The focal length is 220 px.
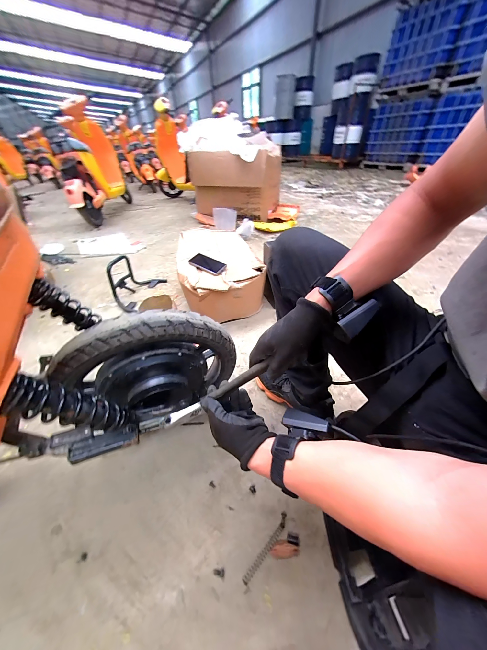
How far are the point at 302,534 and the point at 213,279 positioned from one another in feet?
2.531

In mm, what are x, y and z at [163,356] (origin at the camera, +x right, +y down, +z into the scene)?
(-156, 62, 433)

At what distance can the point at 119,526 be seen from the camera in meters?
0.450

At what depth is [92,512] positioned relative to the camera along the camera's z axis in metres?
0.469

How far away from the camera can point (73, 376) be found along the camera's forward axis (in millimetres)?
371

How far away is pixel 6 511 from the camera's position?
1.568ft

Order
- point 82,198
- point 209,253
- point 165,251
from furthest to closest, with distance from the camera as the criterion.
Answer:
point 82,198, point 165,251, point 209,253

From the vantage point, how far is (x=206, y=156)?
198.7cm

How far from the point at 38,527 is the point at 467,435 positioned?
0.755m

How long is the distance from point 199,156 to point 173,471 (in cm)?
242.2

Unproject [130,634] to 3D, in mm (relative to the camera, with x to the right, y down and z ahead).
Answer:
(-178, 488, 350)

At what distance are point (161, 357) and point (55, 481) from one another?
1.350 feet

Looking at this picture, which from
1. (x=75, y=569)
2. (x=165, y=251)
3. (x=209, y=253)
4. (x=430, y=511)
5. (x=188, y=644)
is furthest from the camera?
(x=165, y=251)

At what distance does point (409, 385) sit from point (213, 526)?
0.457 m

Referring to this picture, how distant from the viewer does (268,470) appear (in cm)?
29.1

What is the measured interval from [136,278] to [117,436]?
1081 mm

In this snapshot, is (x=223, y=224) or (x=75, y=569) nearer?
(x=75, y=569)

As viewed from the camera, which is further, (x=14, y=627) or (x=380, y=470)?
(x=14, y=627)

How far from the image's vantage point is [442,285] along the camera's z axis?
42.22 inches

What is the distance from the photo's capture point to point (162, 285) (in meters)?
1.259

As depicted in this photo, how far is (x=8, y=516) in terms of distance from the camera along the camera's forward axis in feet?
1.543

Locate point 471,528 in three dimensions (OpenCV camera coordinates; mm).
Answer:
(146, 130, 142)

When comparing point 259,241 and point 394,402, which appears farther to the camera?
point 259,241
